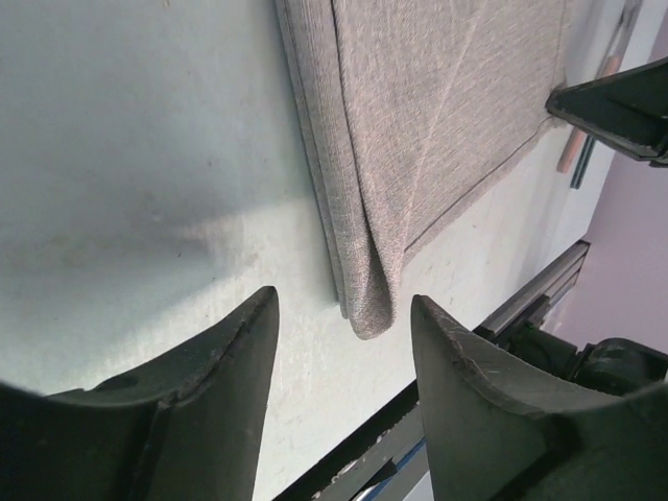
To line up with the cloth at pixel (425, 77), the gripper must shift right.
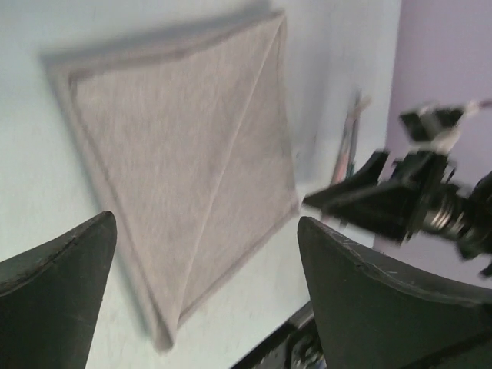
To line up with the cloth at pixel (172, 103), the gripper must shift left.
